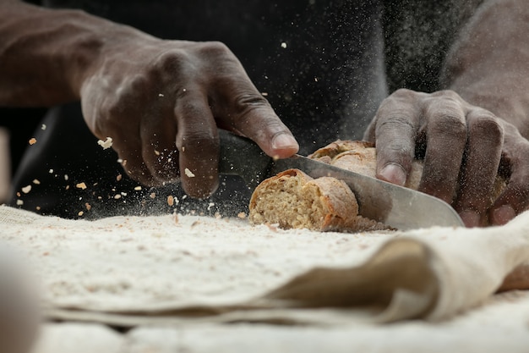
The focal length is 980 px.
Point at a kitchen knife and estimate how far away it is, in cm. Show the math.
Position in the image: (362, 186)
Opposite edges: (220, 149), (462, 223)
Size in the image = √((462 - 220)² + (223 - 149)²) = 253 px
Actual size ≈ 17.5 cm
Distance from the camera = focal length × actual size / size in the image = 980 × 17.5 / 253 = 67.8 cm
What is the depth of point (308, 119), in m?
0.959
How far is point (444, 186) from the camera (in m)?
0.696
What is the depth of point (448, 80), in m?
0.976
